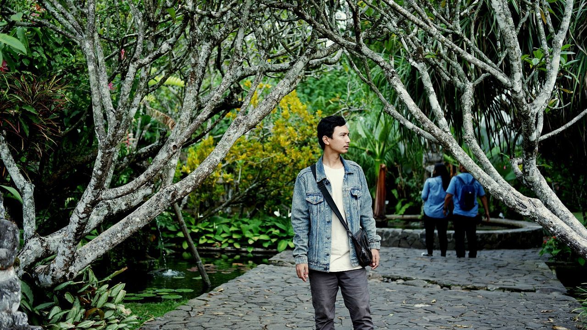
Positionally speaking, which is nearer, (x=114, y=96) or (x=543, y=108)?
(x=543, y=108)

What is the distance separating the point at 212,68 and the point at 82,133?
841 centimetres

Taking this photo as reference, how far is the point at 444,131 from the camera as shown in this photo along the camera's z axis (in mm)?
4645

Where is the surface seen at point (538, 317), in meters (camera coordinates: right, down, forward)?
(2.57, 1.60, 5.76)

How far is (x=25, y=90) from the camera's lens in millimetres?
4914

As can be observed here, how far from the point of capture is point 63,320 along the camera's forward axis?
4.57 metres

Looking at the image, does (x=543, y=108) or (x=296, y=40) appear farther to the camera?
(x=296, y=40)

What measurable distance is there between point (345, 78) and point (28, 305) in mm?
16271

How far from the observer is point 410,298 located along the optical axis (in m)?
6.75

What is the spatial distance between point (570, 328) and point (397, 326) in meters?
1.65

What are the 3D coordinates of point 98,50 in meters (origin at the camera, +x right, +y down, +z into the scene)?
(-1.59, -0.94, 4.49)

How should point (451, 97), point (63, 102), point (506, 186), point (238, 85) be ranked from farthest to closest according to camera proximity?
point (451, 97), point (238, 85), point (63, 102), point (506, 186)

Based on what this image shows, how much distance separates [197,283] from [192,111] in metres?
4.07

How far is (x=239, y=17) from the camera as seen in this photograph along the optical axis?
5.21 meters

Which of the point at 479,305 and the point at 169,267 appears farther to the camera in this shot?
the point at 169,267

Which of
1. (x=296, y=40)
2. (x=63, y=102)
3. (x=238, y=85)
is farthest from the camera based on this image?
(x=296, y=40)

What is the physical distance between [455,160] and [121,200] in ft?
36.2

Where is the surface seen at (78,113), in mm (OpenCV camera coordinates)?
(-2508, -602, 6414)

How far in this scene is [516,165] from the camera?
14.6ft

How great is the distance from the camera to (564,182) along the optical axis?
10.9 metres

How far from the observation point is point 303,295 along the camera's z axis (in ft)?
22.7

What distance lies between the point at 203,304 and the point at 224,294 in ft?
2.13

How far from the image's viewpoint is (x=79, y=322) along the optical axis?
4.59 meters
